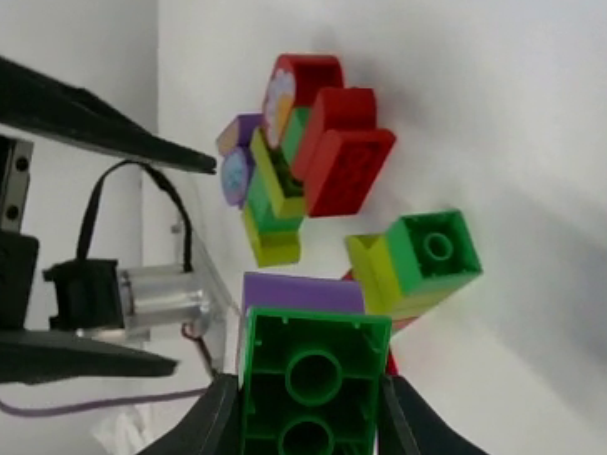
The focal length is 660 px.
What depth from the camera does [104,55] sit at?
91.2cm

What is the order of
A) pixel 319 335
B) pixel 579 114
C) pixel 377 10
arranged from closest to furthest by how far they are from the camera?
1. pixel 319 335
2. pixel 579 114
3. pixel 377 10

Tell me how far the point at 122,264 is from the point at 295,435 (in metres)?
0.972

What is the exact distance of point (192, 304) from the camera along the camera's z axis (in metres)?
0.689

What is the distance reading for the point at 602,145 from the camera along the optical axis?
0.224 m

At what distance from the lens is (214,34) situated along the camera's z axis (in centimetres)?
61.8

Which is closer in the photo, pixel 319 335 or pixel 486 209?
pixel 319 335

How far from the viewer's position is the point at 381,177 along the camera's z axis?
1.191 ft

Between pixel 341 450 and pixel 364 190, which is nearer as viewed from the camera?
pixel 341 450

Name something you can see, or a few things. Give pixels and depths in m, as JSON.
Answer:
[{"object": "green brick", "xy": [312, 409], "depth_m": 0.146}]

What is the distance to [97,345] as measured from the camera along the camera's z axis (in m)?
0.236

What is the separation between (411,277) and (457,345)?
50 millimetres

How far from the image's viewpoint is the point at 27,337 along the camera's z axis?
0.231m

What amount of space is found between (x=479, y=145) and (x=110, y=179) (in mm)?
807

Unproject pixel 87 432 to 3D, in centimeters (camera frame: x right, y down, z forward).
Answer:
(-42.3, 40.2, 126.1)

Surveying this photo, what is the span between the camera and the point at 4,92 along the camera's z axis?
8.53 inches

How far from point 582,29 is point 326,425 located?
0.554 feet

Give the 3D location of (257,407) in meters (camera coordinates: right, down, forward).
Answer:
(-0.010, 0.040, 0.144)
